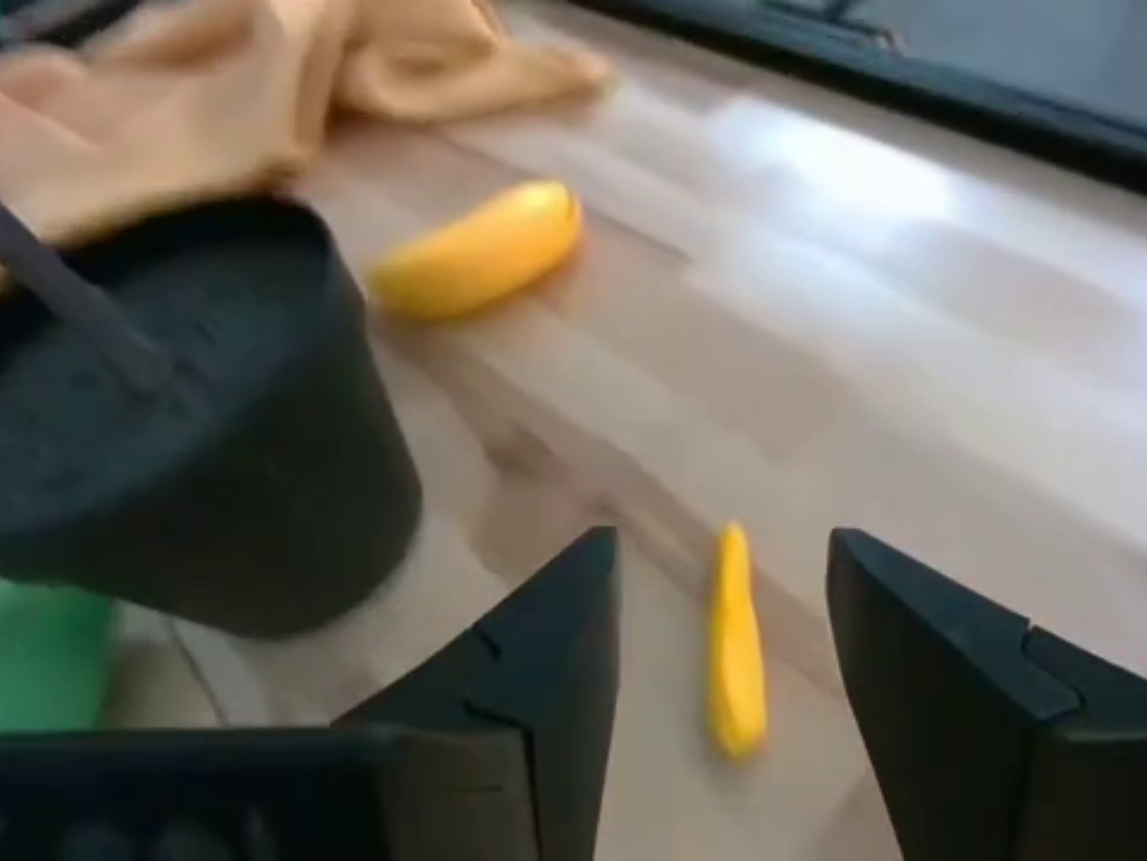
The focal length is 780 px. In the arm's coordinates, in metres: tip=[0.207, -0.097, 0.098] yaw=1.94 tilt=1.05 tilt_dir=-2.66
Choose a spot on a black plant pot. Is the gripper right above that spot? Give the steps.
Black plant pot: pixel (209, 501)
Where the gripper would land: (796, 784)
Gap right in the picture ≈ -0.128 m
Gap up in the picture ≈ 0.046 m
Picture right, in the arm's axes = (cos(yaw), sin(yaw)) = (cos(1.94), sin(1.94)) = (-0.361, 0.933)
Picture up, in the arm's axes = (-sin(yaw), cos(yaw)) = (-0.933, -0.361)
Move = gap right × picture right + gap up × picture up = -0.128 × (-0.361, 0.933) + 0.046 × (-0.933, -0.361) = (0.003, -0.136) m
New position = tip + move = (0.207, -0.097) + (0.003, -0.136) = (0.210, -0.233) m
Length of the move = √(0.003² + (-0.136)²) = 0.136 m
Lined up (within 0.02 m)? 0.136 ≥ 0.02, so no
